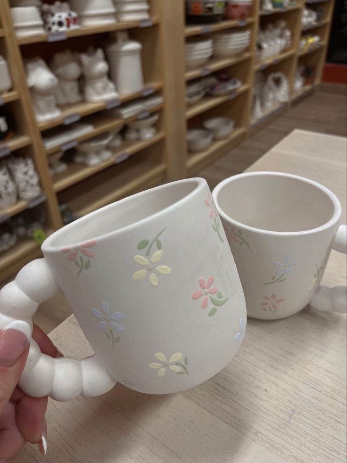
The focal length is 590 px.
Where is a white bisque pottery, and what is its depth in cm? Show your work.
Pixel: (125, 63)
Opposite edges: (120, 30), (130, 93)
Apparent span = √((130 − 120)² + (93 − 30)²) = 64 px
Real span ≈ 21.0 cm
Depth = focal length × real span ÷ apparent span = 590 × 21.0 ÷ 64 = 193.6 cm
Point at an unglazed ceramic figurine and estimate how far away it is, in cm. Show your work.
Pixel: (42, 89)
Opposite edges: (35, 57), (49, 120)
Apparent span = √((49 − 35)² + (120 − 57)²) = 65 px
Real span ≈ 18.7 cm
Depth = focal length × real span ÷ apparent span = 590 × 18.7 ÷ 65 = 169.7 cm
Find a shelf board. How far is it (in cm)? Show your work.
Pixel: (86, 31)
Opposite edges: (17, 42), (158, 20)
Apparent span = √((158 − 17)² + (42 − 20)²) = 143 px
Real span ≈ 42.4 cm
Depth = focal length × real span ÷ apparent span = 590 × 42.4 ÷ 143 = 174.9 cm
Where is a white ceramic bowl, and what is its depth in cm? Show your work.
Pixel: (144, 122)
Opposite edges: (128, 127), (158, 117)
Apparent span = √((158 − 128)² + (127 − 117)²) = 32 px
Real span ≈ 11.4 cm
Depth = focal length × real span ÷ apparent span = 590 × 11.4 ÷ 32 = 210.2 cm
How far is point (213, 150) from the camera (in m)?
2.528
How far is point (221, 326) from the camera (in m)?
0.851
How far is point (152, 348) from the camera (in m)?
0.838
